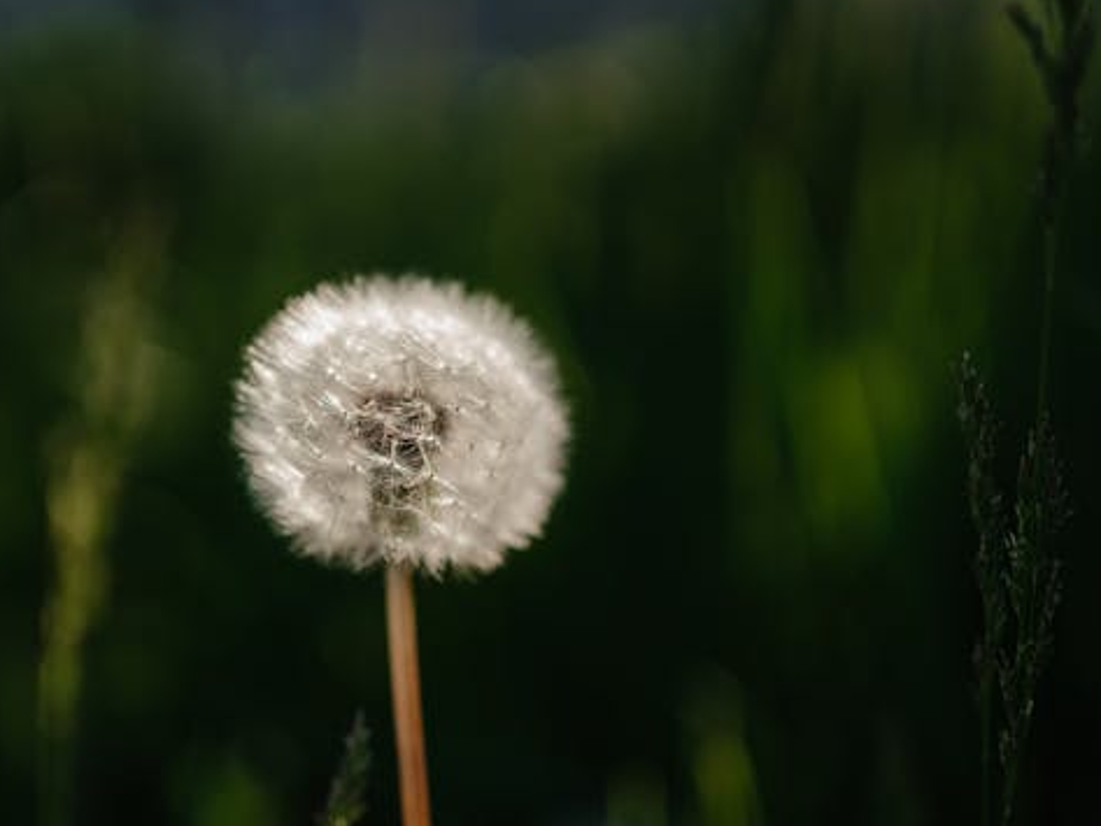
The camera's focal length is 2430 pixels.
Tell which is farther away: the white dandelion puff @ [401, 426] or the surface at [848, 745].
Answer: The surface at [848, 745].
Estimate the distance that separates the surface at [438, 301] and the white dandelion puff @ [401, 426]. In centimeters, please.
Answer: 2.4 centimetres.
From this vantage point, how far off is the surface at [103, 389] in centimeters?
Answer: 35.0 centimetres.
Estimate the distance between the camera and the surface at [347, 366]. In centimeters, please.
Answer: 32.8 centimetres.
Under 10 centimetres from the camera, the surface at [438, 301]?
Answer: No.
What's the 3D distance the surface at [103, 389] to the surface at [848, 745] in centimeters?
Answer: 14.3 centimetres.
